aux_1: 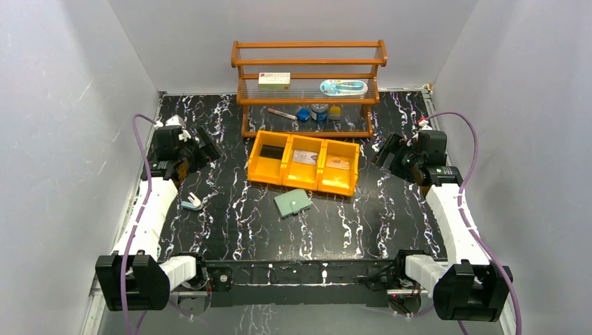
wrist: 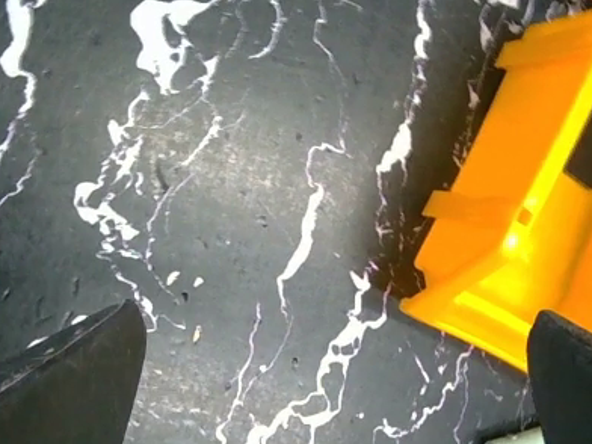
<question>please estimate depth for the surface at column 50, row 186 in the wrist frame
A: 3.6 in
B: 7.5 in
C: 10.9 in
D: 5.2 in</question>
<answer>C: 10.9 in</answer>
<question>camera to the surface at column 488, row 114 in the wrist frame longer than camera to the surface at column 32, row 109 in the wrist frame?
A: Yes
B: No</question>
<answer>A: Yes</answer>
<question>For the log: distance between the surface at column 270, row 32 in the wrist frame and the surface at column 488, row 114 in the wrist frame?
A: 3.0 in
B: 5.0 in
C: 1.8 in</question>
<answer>B: 5.0 in</answer>
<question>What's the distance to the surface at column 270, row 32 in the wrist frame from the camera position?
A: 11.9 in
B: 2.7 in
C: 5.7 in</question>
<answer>A: 11.9 in</answer>
